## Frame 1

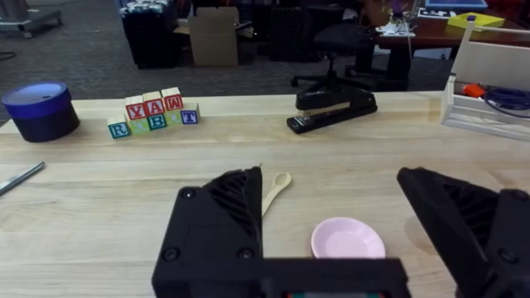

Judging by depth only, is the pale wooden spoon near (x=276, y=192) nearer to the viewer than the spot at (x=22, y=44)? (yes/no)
yes

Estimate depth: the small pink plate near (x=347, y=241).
Depth: 34.3 centimetres.

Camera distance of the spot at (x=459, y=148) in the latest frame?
The camera is 49.0 centimetres from the spot at (x=459, y=148) in the latest frame.

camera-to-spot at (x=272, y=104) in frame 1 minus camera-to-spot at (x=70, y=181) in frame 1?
I'd say 17.9 centimetres.

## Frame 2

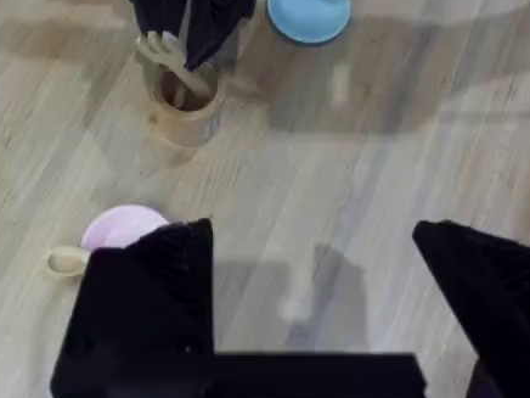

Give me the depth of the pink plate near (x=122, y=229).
That's 35.1 centimetres.

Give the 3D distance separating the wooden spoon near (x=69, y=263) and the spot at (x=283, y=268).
Close to 17.3 centimetres.

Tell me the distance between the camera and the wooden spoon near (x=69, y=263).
Close to 32.9 centimetres.

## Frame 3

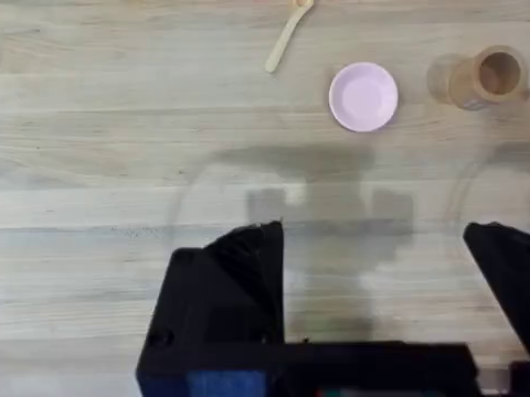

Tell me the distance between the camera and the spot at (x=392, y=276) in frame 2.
Close to 39.0 centimetres.

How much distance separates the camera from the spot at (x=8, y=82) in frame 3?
49.1 centimetres from the camera.

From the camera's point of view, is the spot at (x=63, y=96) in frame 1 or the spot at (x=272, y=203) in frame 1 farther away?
My answer is the spot at (x=63, y=96) in frame 1.

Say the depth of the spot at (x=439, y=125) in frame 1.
The camera is 54.4 centimetres from the spot at (x=439, y=125) in frame 1.

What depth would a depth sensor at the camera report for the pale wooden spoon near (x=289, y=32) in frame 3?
46.9 centimetres from the camera.

